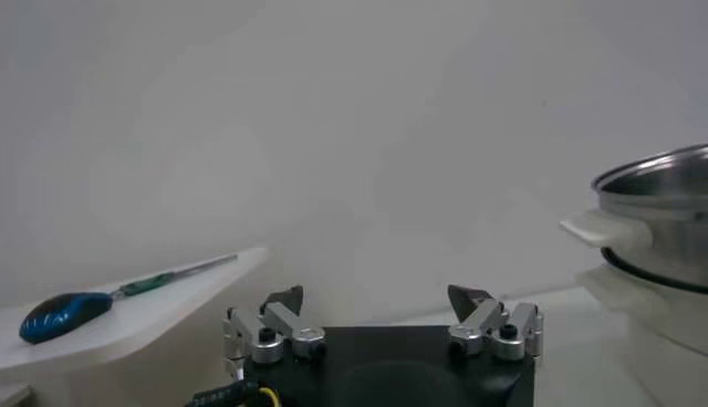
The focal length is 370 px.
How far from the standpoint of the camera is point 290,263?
27.98 inches

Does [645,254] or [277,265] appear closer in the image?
[645,254]

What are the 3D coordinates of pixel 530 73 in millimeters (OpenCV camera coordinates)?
(291, -224, 598)

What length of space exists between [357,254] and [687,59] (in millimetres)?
613

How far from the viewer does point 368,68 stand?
62.8 centimetres

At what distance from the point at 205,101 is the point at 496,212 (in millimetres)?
566

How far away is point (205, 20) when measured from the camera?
646mm

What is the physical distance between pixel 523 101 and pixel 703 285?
0.420m

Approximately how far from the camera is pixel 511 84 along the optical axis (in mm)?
604

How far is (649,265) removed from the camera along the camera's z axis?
293mm

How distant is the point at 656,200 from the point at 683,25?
1.580 feet

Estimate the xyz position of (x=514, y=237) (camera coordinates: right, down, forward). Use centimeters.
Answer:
(28.4, 4.9, 64.3)

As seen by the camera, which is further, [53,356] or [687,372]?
[53,356]

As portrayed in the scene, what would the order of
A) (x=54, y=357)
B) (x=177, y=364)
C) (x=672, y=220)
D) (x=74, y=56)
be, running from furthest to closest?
(x=177, y=364)
(x=74, y=56)
(x=54, y=357)
(x=672, y=220)

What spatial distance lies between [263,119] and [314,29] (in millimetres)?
181

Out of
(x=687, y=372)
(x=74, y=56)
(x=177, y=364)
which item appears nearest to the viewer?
(x=687, y=372)

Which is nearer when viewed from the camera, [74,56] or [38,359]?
[38,359]

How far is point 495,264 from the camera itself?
656 mm

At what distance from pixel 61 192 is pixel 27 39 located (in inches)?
11.63

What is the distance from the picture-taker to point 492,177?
0.632 metres

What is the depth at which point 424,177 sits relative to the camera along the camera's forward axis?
64.7 centimetres

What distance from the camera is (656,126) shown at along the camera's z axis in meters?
0.581

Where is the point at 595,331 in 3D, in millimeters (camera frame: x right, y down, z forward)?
(326, 164, 488)
